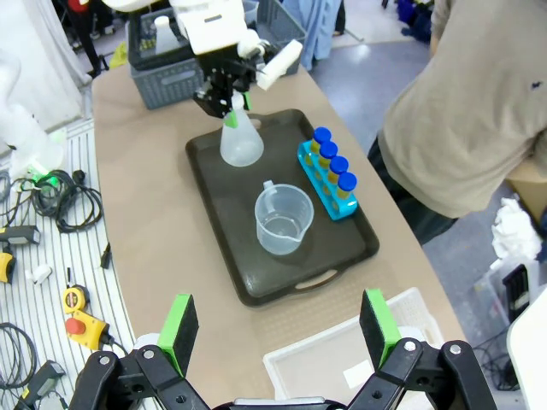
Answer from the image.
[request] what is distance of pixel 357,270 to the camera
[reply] Around 58.1 cm.
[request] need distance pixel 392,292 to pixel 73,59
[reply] I get 239.2 cm.
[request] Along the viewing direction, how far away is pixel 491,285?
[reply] Maybe 135.6 cm.
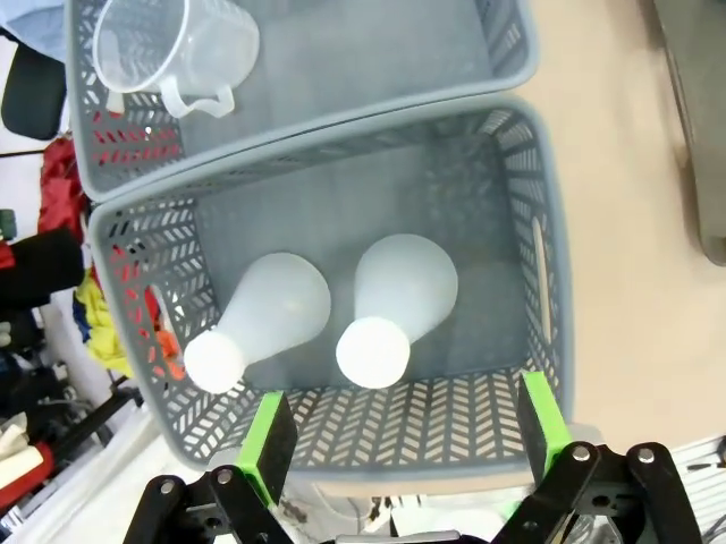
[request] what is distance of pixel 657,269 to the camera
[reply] Around 29.6 cm.
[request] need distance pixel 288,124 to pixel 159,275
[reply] I get 16.9 cm.
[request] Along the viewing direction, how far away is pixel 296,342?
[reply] Maybe 32.7 cm.
